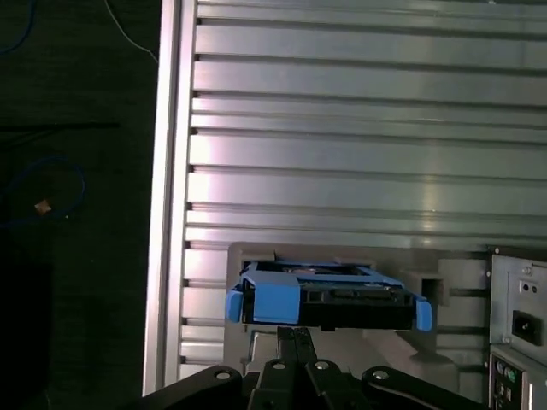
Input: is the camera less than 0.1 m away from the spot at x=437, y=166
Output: no
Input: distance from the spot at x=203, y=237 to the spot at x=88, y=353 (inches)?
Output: About 43.0 in.
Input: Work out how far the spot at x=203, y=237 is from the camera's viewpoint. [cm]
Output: Around 35.3 cm.
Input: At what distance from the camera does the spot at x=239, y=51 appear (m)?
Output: 0.359 m from the camera.
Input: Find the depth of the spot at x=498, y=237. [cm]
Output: I'd estimate 35.6 cm.
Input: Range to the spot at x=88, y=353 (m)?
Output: It's roughly 1.158 m from the lens.
